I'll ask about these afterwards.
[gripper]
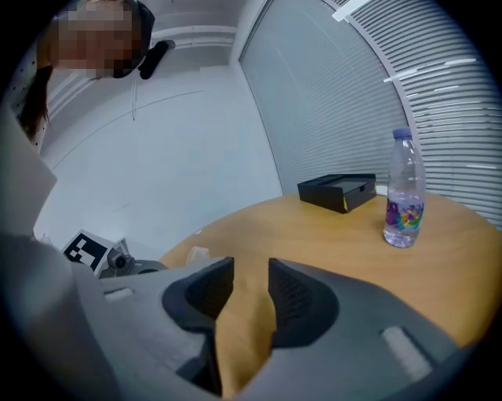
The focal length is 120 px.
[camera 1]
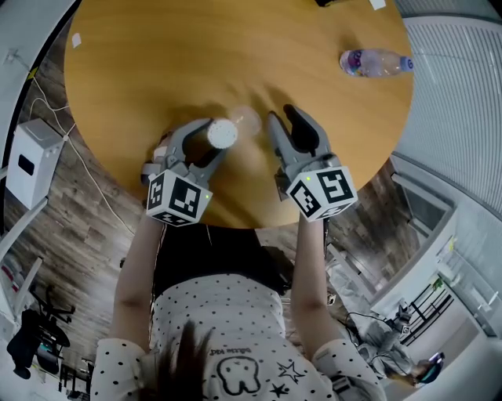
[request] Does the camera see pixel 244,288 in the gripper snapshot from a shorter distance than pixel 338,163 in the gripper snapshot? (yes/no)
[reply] yes
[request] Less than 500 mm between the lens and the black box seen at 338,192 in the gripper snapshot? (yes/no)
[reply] yes
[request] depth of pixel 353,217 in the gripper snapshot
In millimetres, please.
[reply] roughly 262 mm
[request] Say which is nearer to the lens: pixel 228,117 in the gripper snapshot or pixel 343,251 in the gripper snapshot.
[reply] pixel 343,251 in the gripper snapshot
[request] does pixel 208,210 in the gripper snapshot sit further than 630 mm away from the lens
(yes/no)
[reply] yes
